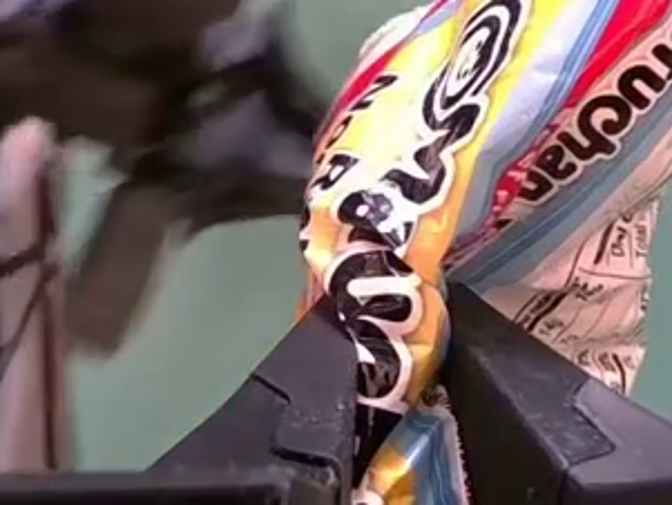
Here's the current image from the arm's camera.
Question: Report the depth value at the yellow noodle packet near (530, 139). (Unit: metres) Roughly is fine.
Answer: 0.09

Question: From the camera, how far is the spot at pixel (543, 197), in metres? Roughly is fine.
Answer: 0.10

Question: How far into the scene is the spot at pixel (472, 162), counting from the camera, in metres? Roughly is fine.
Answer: 0.09

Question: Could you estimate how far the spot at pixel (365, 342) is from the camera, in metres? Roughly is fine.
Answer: 0.08

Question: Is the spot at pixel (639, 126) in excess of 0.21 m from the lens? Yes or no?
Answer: no

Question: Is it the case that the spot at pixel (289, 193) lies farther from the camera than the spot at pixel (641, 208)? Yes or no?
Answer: yes

